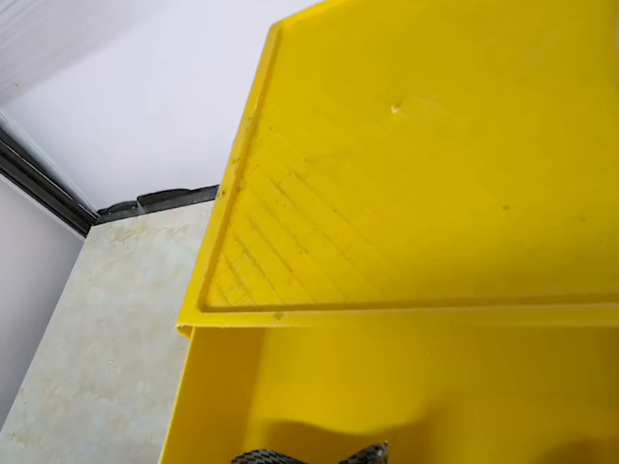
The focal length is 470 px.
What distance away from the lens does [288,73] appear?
280 millimetres

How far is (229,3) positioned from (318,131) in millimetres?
297

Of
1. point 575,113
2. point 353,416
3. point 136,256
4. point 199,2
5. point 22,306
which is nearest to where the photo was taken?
point 575,113

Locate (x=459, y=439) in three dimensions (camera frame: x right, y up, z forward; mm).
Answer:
(58, -78, 199)

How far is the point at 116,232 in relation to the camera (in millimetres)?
704

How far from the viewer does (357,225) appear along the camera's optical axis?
197 mm

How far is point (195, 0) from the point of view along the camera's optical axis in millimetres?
474

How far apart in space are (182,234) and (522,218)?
515 millimetres

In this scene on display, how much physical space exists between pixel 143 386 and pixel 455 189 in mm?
439

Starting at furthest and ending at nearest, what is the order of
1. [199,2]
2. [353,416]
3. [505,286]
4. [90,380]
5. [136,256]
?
[136,256]
[90,380]
[199,2]
[353,416]
[505,286]

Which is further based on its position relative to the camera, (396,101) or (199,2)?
(199,2)

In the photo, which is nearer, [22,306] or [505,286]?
[505,286]

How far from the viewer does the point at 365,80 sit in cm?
24.4

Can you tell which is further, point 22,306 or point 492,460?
point 22,306

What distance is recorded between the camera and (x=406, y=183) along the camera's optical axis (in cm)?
19.8

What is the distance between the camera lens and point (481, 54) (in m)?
0.216

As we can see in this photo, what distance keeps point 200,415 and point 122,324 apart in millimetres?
419

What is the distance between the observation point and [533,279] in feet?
0.507

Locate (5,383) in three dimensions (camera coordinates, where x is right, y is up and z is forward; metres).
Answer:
(-0.466, -0.216, 0.650)

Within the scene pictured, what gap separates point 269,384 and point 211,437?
0.044 m

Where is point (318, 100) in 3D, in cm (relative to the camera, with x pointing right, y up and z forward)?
(0.3, 6.4, 25.3)

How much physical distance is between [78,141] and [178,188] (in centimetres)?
16.3

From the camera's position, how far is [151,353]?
0.529 metres
